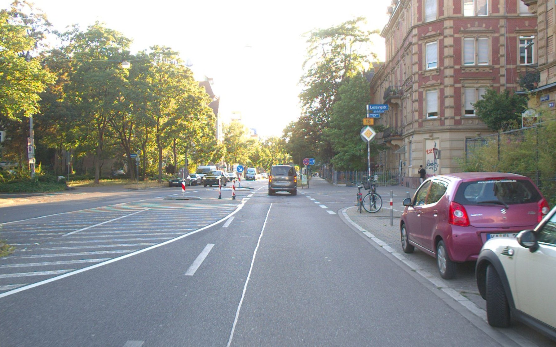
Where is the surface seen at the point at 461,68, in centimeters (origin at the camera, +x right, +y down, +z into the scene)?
(1351, -741, 3667)

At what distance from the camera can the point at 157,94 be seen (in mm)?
50859

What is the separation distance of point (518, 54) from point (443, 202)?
112 feet

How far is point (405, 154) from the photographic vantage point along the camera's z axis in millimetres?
44588

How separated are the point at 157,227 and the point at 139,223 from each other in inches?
52.1

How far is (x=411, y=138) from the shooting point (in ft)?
132

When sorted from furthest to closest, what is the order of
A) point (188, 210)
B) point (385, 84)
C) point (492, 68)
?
point (385, 84)
point (492, 68)
point (188, 210)

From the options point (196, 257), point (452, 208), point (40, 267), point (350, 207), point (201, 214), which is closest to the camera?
point (452, 208)

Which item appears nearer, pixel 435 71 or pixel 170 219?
pixel 170 219

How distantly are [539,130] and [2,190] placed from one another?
37956 mm

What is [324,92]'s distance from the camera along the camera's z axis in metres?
56.8

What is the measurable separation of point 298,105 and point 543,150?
53.6 m

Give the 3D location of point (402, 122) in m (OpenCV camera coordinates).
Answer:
(11.32, -4.44, 45.31)

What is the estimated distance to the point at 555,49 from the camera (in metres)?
18.7

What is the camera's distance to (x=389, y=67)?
2031 inches

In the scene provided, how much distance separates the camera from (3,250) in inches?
347

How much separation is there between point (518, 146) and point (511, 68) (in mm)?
24167

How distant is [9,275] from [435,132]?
34.7 metres

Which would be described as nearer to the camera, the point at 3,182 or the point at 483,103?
the point at 483,103

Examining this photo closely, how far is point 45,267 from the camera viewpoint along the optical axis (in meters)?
7.66

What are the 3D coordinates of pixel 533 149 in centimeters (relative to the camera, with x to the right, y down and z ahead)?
(734, -65, 1425)

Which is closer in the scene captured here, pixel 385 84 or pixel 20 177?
pixel 20 177

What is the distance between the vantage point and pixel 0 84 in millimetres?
28946
